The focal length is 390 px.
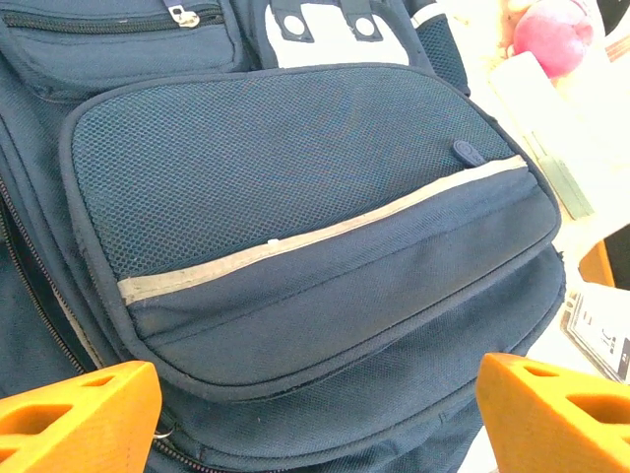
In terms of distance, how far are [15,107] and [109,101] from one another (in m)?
0.04

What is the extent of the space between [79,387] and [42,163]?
0.431 ft

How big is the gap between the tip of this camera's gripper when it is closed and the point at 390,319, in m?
0.09

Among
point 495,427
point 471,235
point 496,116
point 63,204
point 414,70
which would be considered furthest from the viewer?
point 496,116

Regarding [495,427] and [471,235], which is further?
[471,235]

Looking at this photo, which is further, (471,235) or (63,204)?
(471,235)

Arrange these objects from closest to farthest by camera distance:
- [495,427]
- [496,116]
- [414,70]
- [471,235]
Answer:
[495,427], [471,235], [414,70], [496,116]

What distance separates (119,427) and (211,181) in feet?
0.39

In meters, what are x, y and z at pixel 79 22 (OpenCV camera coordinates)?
(-0.119, -0.108, 0.194)

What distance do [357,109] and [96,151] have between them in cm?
14.2

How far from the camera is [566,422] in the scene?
2.45 inches

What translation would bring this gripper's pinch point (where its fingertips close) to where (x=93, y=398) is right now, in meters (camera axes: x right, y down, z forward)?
(-0.042, -0.003, -0.023)

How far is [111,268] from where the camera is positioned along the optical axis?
0.14 metres

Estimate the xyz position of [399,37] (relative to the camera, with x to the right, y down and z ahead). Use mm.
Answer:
(68, -151, 294)

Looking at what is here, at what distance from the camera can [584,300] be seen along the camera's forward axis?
1.259ft

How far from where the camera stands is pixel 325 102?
0.742 feet

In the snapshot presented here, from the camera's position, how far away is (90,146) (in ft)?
0.53

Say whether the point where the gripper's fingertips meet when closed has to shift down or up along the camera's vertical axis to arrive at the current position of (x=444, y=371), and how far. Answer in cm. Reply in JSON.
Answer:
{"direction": "down", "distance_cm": 3.3}

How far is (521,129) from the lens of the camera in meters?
0.43

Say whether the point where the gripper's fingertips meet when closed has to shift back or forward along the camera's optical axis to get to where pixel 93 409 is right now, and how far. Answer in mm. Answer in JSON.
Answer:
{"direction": "back", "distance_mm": 25}

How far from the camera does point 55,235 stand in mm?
157

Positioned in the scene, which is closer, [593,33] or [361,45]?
[361,45]

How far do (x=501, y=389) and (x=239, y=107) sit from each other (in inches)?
7.00

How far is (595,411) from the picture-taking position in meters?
0.07

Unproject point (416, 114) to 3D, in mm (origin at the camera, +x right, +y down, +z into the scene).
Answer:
(66, -75, 239)

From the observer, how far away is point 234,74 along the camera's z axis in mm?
214

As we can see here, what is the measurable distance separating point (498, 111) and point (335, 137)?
29.9 cm
